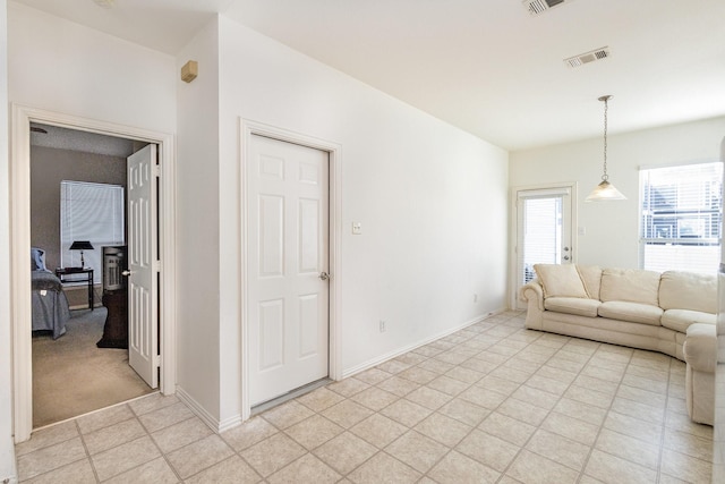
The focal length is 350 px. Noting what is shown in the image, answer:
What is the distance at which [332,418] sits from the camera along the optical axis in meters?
2.45

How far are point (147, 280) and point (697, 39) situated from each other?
15.2ft

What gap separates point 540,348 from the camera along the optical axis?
13.0ft

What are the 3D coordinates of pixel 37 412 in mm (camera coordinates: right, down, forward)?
(-2325, 1217, 2477)

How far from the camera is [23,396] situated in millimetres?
2156

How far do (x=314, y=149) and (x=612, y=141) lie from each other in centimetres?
455

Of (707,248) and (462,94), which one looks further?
(707,248)

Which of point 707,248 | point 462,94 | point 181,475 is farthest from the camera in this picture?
point 707,248

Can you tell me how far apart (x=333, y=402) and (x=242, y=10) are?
2823mm

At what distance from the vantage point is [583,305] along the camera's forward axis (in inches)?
169

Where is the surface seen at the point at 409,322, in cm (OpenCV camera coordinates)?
(52, 89, 384)

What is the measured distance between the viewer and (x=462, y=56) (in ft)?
9.19

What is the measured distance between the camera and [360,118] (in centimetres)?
326

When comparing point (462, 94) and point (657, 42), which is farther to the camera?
point (462, 94)

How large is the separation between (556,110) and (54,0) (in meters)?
4.55

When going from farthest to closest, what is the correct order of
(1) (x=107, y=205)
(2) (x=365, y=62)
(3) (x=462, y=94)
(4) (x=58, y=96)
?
(1) (x=107, y=205), (3) (x=462, y=94), (2) (x=365, y=62), (4) (x=58, y=96)

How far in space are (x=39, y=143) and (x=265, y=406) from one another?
5180 millimetres

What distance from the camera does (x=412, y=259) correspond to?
3.88m

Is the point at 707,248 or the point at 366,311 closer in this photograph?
the point at 366,311

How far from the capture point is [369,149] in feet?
11.0

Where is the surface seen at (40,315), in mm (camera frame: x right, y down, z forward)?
(-3901, 891, 4184)

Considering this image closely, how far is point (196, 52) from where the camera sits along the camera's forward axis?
2.50 meters

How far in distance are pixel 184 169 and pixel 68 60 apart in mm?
942
